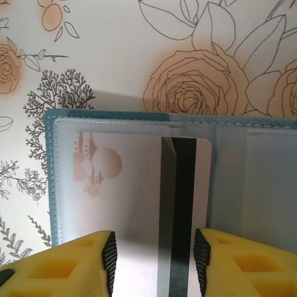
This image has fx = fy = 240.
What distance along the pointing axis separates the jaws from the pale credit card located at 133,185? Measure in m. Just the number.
0.011
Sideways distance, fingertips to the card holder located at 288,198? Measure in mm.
42 right
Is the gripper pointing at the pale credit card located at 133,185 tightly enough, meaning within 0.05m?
yes
